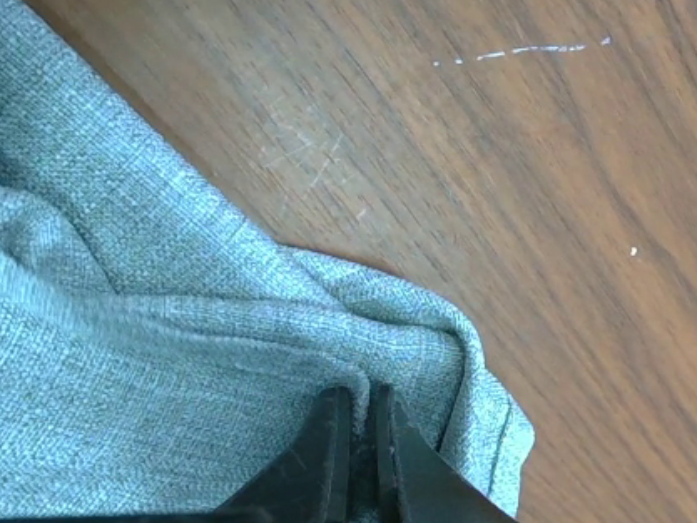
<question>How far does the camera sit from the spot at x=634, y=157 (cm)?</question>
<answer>16.5 cm</answer>
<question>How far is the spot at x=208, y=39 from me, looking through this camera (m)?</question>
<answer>0.137 m</answer>
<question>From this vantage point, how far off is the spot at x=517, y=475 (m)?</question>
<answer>0.167 m</answer>
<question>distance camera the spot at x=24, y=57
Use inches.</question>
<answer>4.8 in</answer>
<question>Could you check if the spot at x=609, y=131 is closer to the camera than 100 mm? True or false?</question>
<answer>false</answer>
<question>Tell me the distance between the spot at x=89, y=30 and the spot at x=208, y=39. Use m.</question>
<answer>0.022 m</answer>
